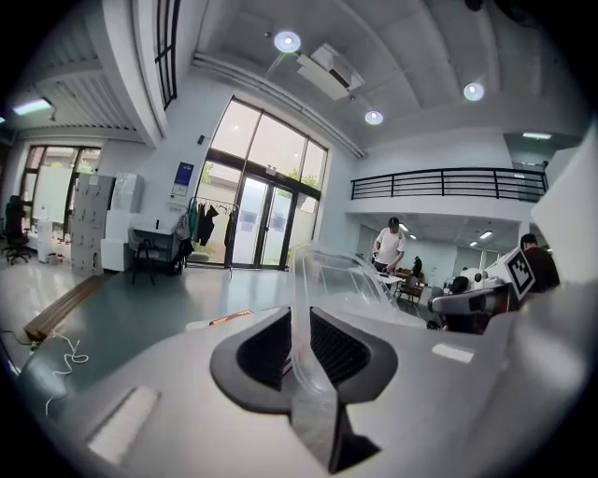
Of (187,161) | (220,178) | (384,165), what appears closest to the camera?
(187,161)

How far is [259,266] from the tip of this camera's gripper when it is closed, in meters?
3.78

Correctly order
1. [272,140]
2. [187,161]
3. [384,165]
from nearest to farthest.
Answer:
[187,161] < [272,140] < [384,165]

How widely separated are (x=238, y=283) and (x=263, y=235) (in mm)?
1463

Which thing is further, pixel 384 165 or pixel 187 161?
pixel 384 165

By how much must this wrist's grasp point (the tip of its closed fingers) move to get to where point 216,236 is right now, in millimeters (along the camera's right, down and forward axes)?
(-1879, -97, 2847)

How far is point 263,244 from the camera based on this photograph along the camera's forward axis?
3657 mm

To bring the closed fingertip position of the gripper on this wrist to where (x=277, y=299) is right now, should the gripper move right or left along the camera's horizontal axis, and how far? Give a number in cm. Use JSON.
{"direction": "left", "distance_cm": 36.3}

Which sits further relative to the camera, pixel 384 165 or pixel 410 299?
pixel 384 165

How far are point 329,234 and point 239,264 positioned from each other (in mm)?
2890

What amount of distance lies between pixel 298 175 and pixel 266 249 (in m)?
2.35

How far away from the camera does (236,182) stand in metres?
3.07

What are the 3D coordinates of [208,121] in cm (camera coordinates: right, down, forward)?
(-193.1, -253.5, 220.9)

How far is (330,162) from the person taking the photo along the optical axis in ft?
14.13

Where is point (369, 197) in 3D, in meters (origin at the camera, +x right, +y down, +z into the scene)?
(2.412, -1.393, 4.356)

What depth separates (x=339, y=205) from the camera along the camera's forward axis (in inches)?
185.80

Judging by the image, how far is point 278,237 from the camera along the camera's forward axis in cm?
390.2

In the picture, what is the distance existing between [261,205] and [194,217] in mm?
1665

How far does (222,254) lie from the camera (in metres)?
3.09

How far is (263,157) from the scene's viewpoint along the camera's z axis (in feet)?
10.92

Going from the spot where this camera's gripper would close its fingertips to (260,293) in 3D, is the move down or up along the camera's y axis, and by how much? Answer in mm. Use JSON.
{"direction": "down", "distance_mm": 916}

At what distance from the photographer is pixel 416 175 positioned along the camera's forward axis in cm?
315.6

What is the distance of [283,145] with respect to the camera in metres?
3.61

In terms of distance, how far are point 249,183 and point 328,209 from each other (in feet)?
8.25

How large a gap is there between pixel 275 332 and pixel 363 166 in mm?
5890

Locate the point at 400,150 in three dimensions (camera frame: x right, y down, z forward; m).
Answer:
(3.319, -2.860, 3.531)
